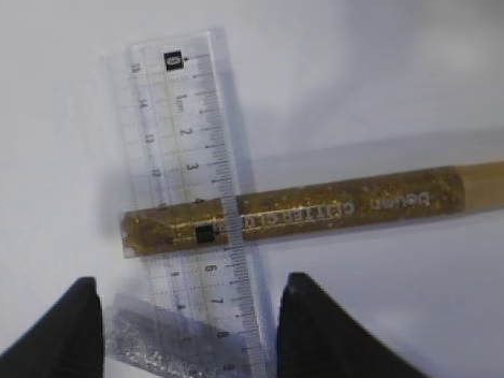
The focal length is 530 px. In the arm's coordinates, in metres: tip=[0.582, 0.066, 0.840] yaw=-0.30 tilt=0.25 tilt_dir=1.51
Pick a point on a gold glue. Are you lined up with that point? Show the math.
Gold glue: at (298, 212)
Going straight down, the gripper lands at: (191, 246)
Gap right in the image ≈ 0.030 m
Gap up in the image ≈ 0.010 m
Image right, in the arm's axes = (cos(yaw), sin(yaw)) = (cos(-0.30), sin(-0.30)) = (0.955, -0.296)
Image up, in the arm's axes = (-sin(yaw), cos(yaw)) = (0.296, 0.955)
Move = gap right × image right + gap up × image up = 0.030 × (0.955, -0.296) + 0.010 × (0.296, 0.955) = (0.032, 0.001) m
Target = tip + move = (0.582, 0.066) + (0.032, 0.001) = (0.614, 0.067) m
Length of the move = √(0.032² + 0.001²) = 0.032 m
Lined up (within 0.02 m)? 0.032 ≥ 0.02, so no
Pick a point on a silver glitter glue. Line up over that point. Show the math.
Silver glitter glue: at (174, 345)
Going straight down, the gripper lands at: (191, 246)
Gap right in the image ≈ -0.005 m
Gap up in the image ≈ -0.031 m
Image right, in the arm's axes = (cos(yaw), sin(yaw)) = (cos(-0.30), sin(-0.30)) = (0.955, -0.296)
Image up, in the arm's axes = (-sin(yaw), cos(yaw)) = (0.296, 0.955)
Move = gap right × image right + gap up × image up = -0.005 × (0.955, -0.296) + (-0.031) × (0.296, 0.955) = (-0.014, -0.028) m
Target = tip + move = (0.582, 0.066) + (-0.014, -0.028) = (0.568, 0.038) m
Length of the move = √((-0.014)² + (-0.028)²) = 0.031 m
Lined up to begin with (within 0.02 m)? 0.031 ≥ 0.02, so no
